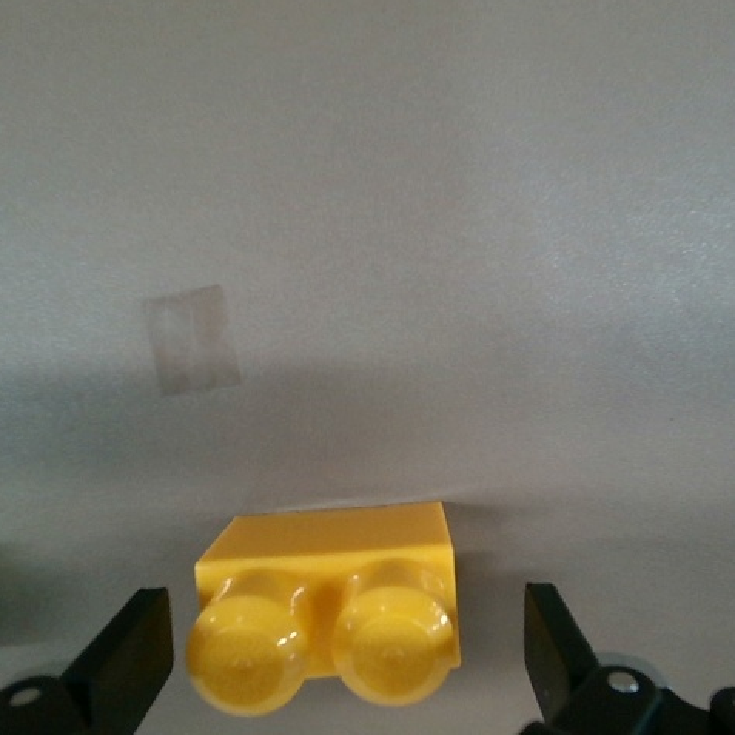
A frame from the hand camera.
What distance lies between the small yellow-orange two-stud plastic block at pixel 338,592 and the tips of the gripper?
1.0 in
